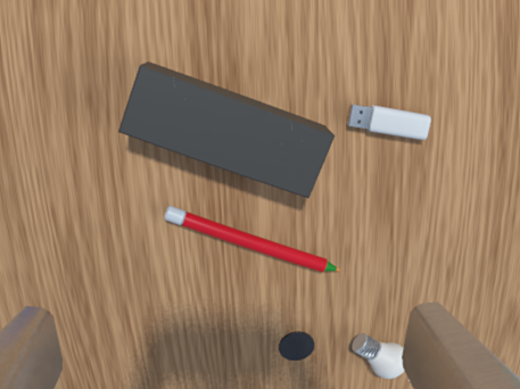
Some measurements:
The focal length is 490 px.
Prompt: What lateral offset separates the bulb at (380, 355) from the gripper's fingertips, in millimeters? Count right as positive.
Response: +95

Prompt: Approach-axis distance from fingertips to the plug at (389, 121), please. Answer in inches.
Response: 7.1

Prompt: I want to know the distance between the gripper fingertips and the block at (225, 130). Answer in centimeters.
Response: 16.1

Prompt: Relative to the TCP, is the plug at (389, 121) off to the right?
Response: yes

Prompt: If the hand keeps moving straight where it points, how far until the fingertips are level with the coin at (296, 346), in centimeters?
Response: 18.6

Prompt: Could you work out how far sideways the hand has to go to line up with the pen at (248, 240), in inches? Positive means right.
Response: +0.4

